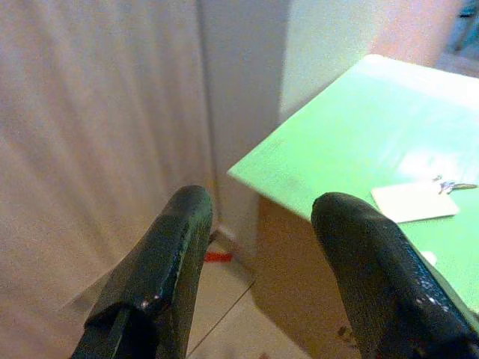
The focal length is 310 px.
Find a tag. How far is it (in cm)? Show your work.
Position in the image: (413, 200)
Endpoints: (378, 206), (450, 197)
Apparent span = √((450 − 378)² + (206 − 197)²) = 73 px
Real span ≈ 8.8 cm
Distance = focal length × real span / apparent span = 310 × 8.8 / 73 = 37.4 cm
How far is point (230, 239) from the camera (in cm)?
86.7
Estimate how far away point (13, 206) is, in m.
0.386
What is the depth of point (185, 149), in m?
0.578
